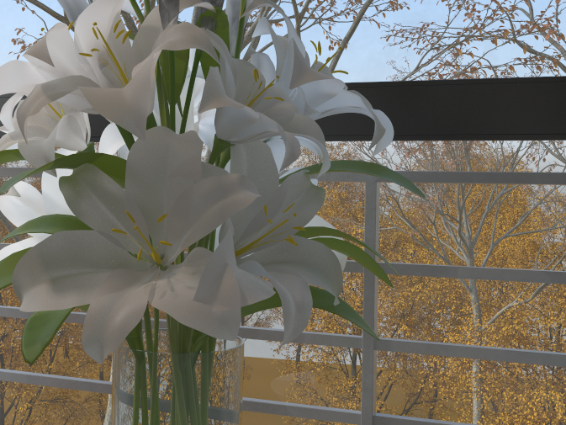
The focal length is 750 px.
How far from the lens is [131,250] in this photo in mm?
677

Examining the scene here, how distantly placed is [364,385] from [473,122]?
12.6 ft

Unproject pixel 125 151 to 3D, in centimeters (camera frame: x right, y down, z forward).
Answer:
(-22, -8, 101)

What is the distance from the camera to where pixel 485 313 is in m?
34.8

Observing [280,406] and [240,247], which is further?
[280,406]

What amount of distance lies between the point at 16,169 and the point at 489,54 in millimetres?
3876

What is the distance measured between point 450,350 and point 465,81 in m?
3.67

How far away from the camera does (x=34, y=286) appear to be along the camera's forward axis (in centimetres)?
62

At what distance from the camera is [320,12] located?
327 cm

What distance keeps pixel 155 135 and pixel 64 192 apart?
0.10 metres

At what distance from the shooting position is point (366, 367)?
15.8 feet

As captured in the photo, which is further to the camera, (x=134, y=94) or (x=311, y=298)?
(x=311, y=298)

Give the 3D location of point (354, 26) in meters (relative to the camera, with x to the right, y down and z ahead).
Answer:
(1.26, -3.29, 13.18)

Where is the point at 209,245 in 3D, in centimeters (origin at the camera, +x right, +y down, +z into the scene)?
(-8, 4, 82)

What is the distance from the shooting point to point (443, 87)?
3.82 ft

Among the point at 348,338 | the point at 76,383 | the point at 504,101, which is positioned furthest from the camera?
the point at 76,383

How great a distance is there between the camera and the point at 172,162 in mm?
663

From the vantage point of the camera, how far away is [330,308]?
0.74 meters

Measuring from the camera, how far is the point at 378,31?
3.16m

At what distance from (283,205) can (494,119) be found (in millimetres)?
529

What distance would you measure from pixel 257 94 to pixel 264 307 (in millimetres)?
210

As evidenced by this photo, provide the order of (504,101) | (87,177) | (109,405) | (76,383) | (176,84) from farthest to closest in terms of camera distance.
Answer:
(109,405) > (76,383) > (504,101) > (176,84) > (87,177)

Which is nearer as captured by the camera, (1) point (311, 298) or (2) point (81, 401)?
(1) point (311, 298)
